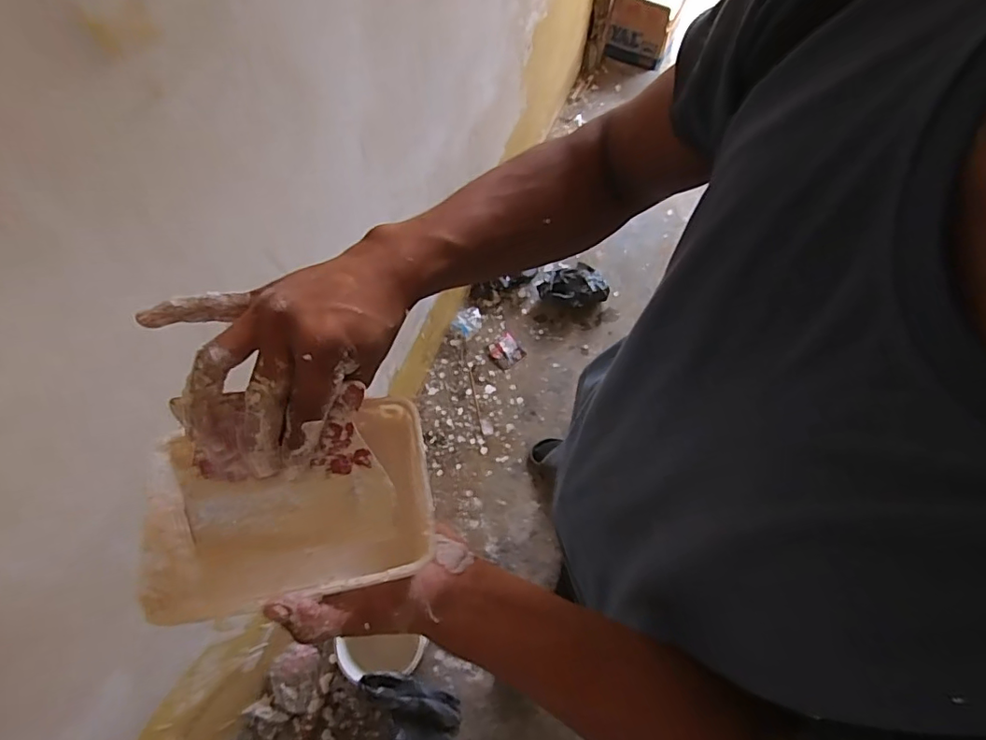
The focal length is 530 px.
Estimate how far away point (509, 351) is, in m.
1.525
